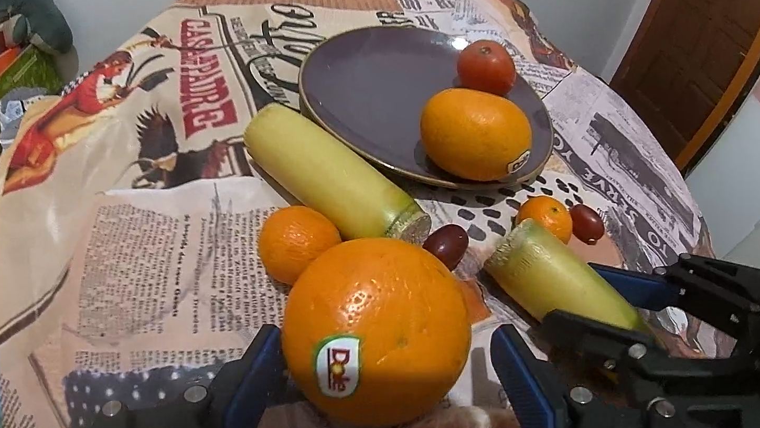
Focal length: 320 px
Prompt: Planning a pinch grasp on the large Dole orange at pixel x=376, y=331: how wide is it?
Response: Approx. 6.0 cm

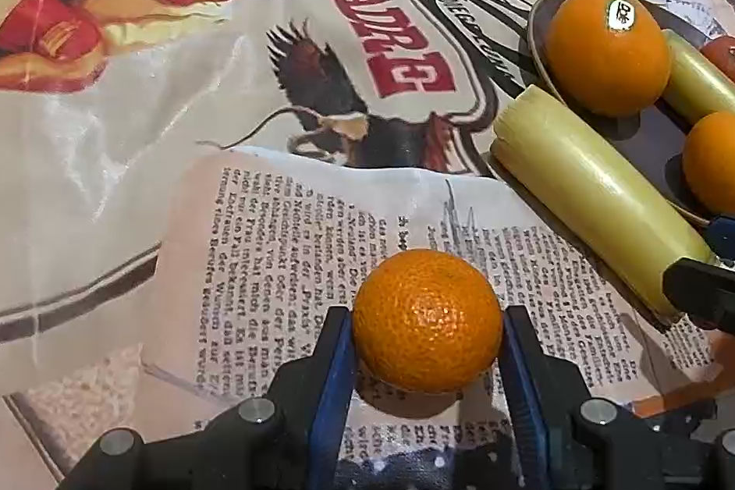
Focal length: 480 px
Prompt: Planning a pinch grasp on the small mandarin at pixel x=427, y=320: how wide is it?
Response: Approx. 3.5 cm

